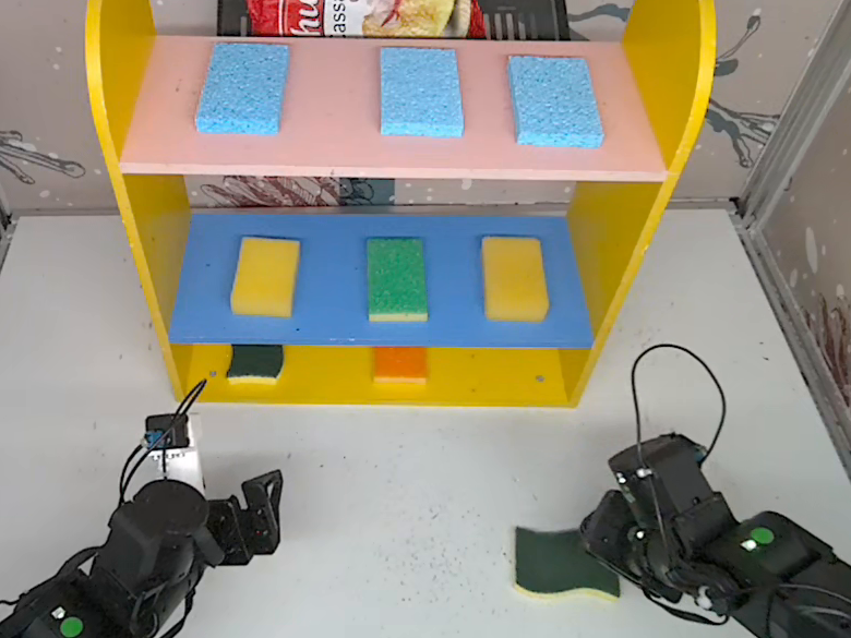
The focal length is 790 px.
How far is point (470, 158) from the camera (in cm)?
72.0
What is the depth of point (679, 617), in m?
0.68
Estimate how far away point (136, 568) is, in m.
0.58
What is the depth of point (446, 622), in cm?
84.8
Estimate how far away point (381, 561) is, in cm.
88.3
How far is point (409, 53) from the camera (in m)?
0.79
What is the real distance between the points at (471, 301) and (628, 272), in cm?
19.0
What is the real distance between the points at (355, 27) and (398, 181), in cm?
38.7
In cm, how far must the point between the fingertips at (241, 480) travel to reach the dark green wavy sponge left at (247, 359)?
24.2
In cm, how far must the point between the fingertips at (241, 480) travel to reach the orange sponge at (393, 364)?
29.3
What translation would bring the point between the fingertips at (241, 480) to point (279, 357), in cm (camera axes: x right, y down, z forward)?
2.4, -10.3, 22.3
